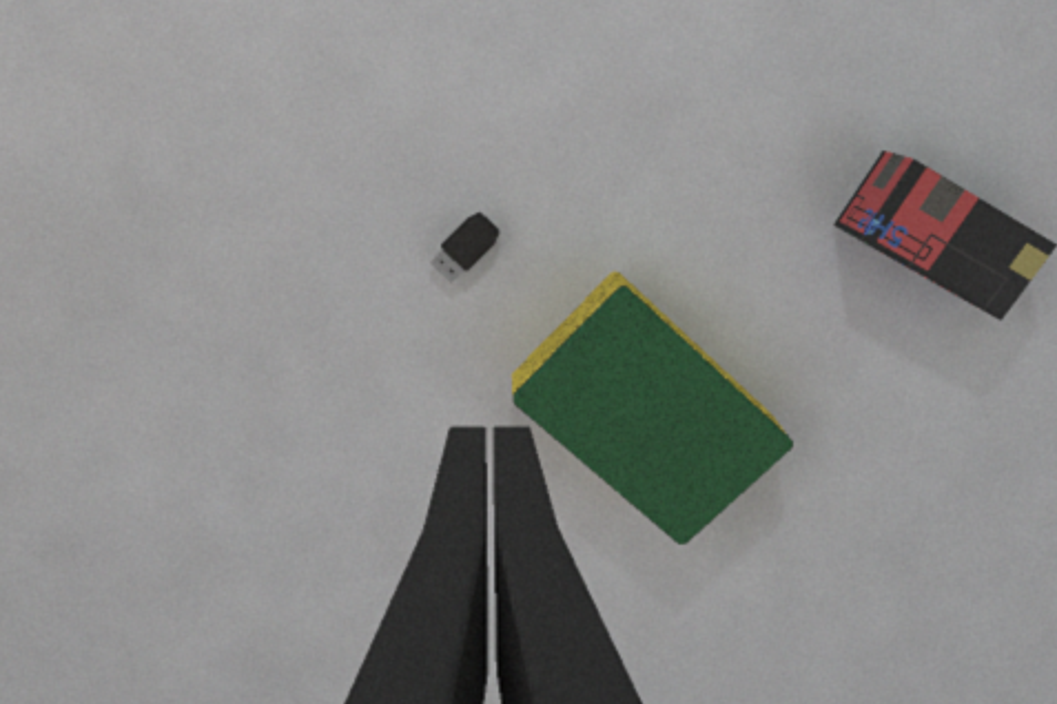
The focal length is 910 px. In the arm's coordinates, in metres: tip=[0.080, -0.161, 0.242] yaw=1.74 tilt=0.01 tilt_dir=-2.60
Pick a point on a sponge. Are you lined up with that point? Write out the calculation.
Sponge: pixel (648, 410)
Going straight down, the gripper lands at: (490, 189)
Error right in the picture: about 0.072 m
Error up in the picture: about -0.096 m
Picture right, in the arm's axes = (cos(yaw), sin(yaw)) = (cos(1.74), sin(1.74)) = (-0.168, 0.986)
Picture up, in the arm's axes = (-sin(yaw), cos(yaw)) = (-0.986, -0.168)
Move = error right * picture right + error up * picture up = 0.072 * (-0.168, 0.986) + (-0.096) * (-0.986, -0.168) = (0.083, 0.087) m
New position = tip + move = (0.080, -0.161) + (0.083, 0.087) = (0.163, -0.074) m
Distance to move = sqrt(0.083^2 + 0.087^2) = 0.120 m
Lined up (within 0.02 m)? 0.120 >= 0.02, so no
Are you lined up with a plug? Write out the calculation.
Plug: pixel (466, 246)
Going straight down, the gripper lands at: (490, 189)
Error right in the picture: about -0.010 m
Error up in the picture: about -0.026 m
Picture right, in the arm's axes = (cos(yaw), sin(yaw)) = (cos(1.74), sin(1.74)) = (-0.168, 0.986)
Picture up, in the arm's axes = (-sin(yaw), cos(yaw)) = (-0.986, -0.168)
Move = error right * picture right + error up * picture up = -0.010 * (-0.168, 0.986) + (-0.026) * (-0.986, -0.168) = (0.027, -0.005) m
New position = tip + move = (0.080, -0.161) + (0.027, -0.005) = (0.107, -0.166) m
Distance to move = sqrt(0.027^2 + (-0.005)^2) = 0.027 m
Lined up (within 0.02 m)? 0.027 >= 0.02, so no
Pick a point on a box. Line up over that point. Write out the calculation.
Box: pixel (945, 233)
Going straight down, the gripper lands at: (490, 189)
Error right in the picture: about 0.196 m
Error up in the picture: about -0.015 m
Picture right, in the arm's axes = (cos(yaw), sin(yaw)) = (cos(1.74), sin(1.74)) = (-0.168, 0.986)
Picture up, in the arm's axes = (-sin(yaw), cos(yaw)) = (-0.986, -0.168)
Move = error right * picture right + error up * picture up = 0.196 * (-0.168, 0.986) + (-0.015) * (-0.986, -0.168) = (-0.018, 0.196) m
New position = tip + move = (0.080, -0.161) + (-0.018, 0.196) = (0.062, 0.035) m
Distance to move = sqrt((-0.018)^2 + 0.196^2) = 0.197 m
Lined up before moving (within 0.02 m)? 0.197 >= 0.02, so no
